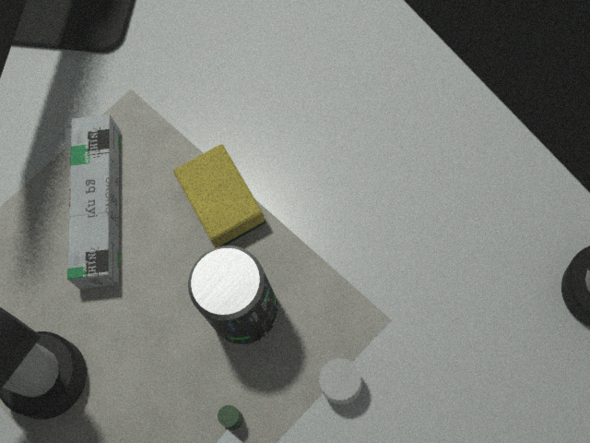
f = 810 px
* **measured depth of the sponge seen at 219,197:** 89 cm.
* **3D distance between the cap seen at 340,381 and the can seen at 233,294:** 14 cm.
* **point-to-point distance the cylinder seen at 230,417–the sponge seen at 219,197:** 24 cm.
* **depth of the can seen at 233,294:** 76 cm.
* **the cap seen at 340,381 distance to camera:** 81 cm.
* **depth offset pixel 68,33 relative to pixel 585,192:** 14 cm.
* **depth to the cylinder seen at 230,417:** 81 cm.
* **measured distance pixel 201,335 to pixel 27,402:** 19 cm.
